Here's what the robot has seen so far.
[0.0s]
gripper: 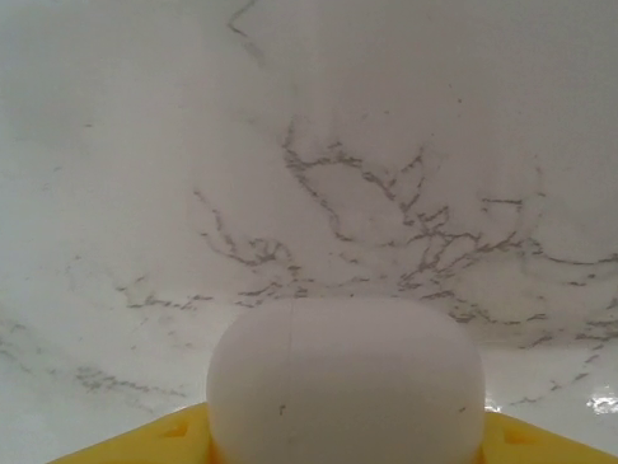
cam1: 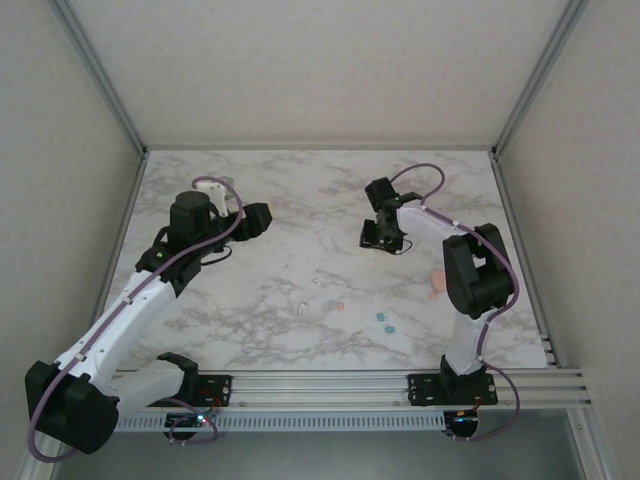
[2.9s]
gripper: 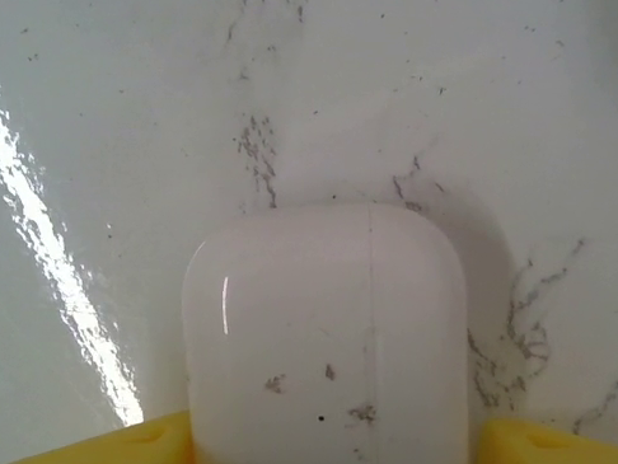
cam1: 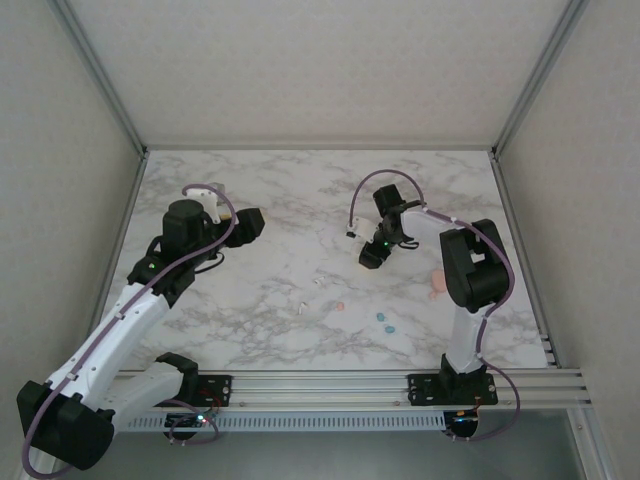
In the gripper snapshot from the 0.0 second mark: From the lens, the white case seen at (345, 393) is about 0.069 metres away.
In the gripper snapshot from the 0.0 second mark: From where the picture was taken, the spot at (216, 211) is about 0.116 metres away.
